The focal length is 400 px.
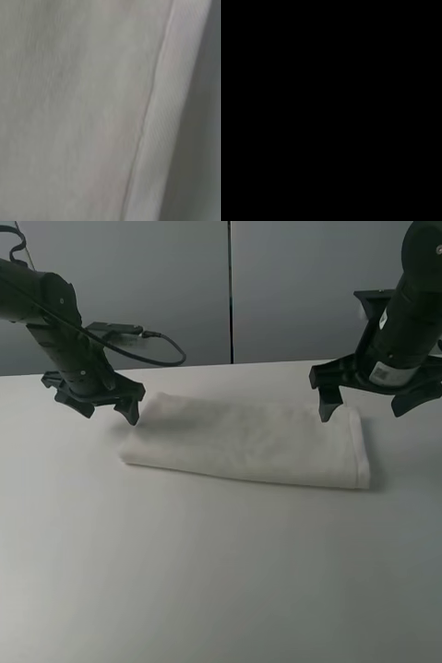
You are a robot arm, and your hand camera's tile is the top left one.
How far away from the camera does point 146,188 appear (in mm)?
233

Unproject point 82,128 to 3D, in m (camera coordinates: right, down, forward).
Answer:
(-0.016, 0.011, 0.228)

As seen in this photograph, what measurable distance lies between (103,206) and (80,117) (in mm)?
54

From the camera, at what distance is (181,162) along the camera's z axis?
0.233 m

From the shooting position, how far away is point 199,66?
8.87 inches

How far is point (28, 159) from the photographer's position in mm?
230

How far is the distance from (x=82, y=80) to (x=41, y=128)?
3.6 centimetres

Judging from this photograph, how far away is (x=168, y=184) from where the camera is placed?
0.770 ft

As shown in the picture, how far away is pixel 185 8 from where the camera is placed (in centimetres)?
22.1

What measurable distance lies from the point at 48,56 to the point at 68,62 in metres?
0.012

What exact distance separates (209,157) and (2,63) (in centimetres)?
12.9

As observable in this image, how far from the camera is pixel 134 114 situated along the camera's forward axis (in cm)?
22.8

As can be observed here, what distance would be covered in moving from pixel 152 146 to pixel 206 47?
6.3 centimetres

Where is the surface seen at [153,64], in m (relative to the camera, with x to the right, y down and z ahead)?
(0.024, -0.025, 0.224)

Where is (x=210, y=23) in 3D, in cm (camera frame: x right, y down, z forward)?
(5.5, -4.8, 22.2)

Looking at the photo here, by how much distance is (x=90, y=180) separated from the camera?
23.3 cm

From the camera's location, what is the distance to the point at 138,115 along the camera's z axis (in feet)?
0.748
